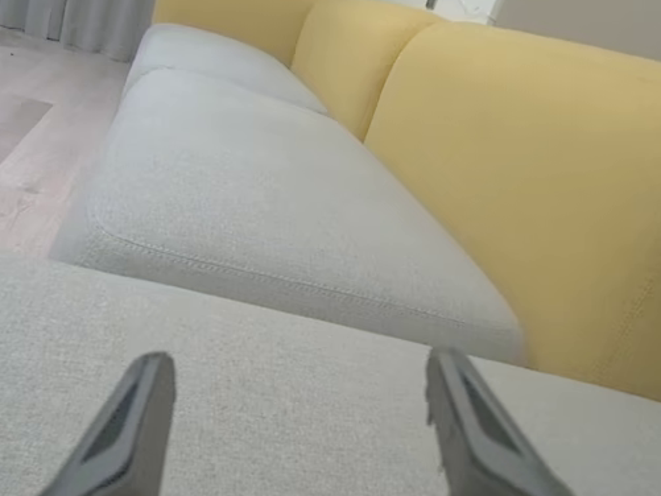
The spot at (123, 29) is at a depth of 355 centimeters.
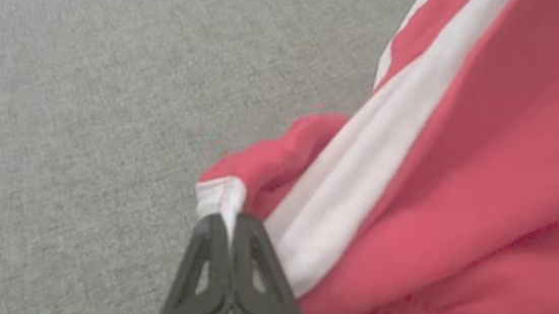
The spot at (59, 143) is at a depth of 17 centimeters.
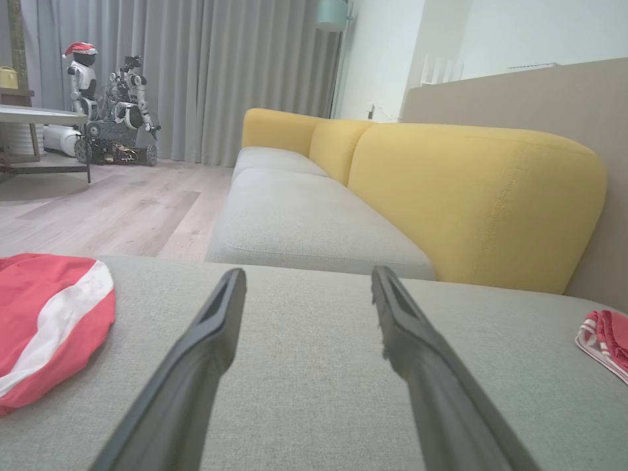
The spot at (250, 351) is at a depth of 32 centimeters.
